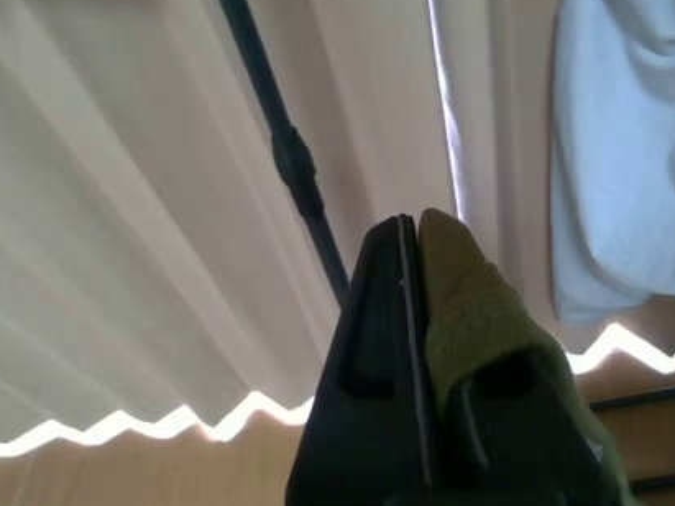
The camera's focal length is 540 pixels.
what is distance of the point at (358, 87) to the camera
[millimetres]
about 651 millimetres

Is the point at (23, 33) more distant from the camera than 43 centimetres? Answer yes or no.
yes

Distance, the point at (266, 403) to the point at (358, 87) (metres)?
about 0.838 metres

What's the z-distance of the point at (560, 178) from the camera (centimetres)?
about 70.4 centimetres

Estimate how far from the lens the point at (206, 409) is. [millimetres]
about 1219 millimetres

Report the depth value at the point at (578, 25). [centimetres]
about 56.2 centimetres

